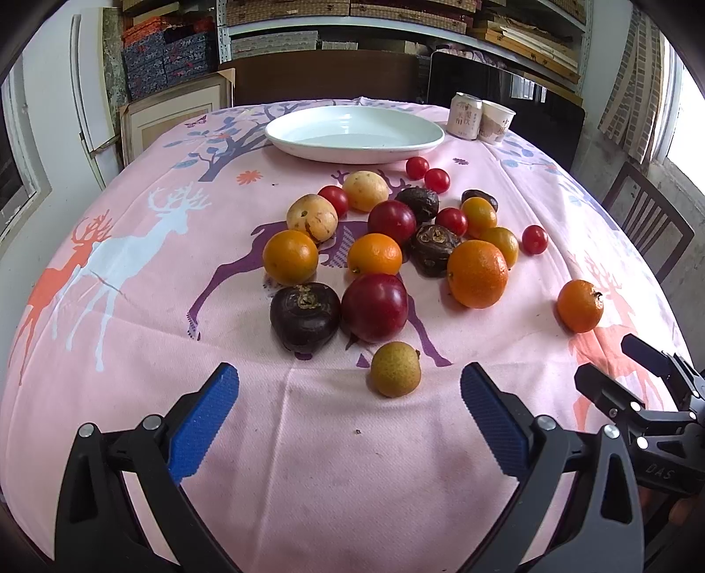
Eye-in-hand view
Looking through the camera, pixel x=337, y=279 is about 19.4 centimetres away.
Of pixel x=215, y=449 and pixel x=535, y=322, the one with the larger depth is pixel x=535, y=322.
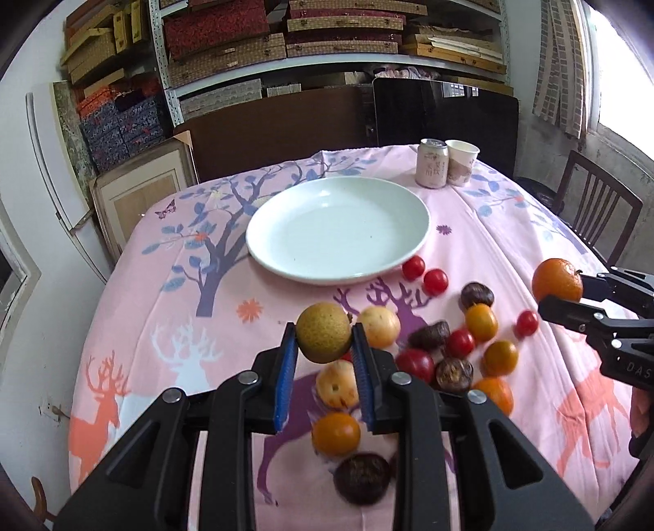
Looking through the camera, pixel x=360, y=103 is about 98.1 centimetres away.
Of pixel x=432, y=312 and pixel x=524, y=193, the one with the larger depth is pixel x=524, y=193.
